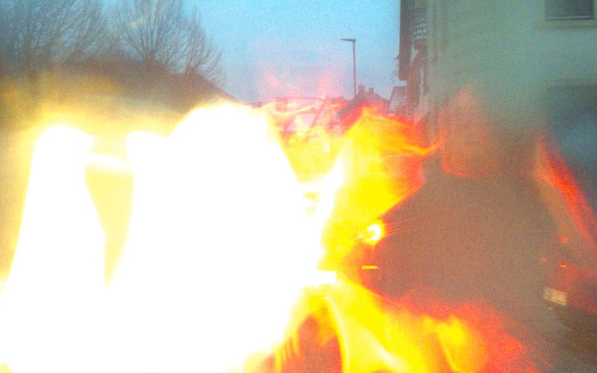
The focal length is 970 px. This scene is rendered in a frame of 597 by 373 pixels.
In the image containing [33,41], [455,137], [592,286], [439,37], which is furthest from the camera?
[33,41]

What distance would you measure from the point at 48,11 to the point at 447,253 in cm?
2050

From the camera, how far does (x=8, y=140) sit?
32713 mm

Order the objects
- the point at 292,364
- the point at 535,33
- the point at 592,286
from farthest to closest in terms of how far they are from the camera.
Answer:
1. the point at 535,33
2. the point at 292,364
3. the point at 592,286

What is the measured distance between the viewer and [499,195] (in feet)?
63.8

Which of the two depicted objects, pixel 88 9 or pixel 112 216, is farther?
pixel 88 9

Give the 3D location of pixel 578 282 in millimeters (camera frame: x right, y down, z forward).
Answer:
(2278, 743, 7876)

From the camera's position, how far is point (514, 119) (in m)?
21.5

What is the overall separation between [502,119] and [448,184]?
3.72 m

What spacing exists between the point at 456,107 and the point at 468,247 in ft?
20.5

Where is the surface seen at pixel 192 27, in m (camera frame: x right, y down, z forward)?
(-5.74, -8.21, 52.43)

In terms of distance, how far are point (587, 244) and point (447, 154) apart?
16396mm

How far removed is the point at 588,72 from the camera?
70.2ft

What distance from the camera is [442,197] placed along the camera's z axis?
973 inches

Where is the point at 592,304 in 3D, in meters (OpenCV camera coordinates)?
(2.33, 0.89, 7.65)

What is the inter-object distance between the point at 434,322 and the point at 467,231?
33.7 ft

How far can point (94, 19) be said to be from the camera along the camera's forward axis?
1296 inches

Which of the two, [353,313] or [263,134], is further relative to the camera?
[263,134]

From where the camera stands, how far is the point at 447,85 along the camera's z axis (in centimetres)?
2440

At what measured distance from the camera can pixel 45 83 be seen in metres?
30.9

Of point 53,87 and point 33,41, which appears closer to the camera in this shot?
point 53,87

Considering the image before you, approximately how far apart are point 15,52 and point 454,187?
15.7 m

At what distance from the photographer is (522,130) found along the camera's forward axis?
21496mm
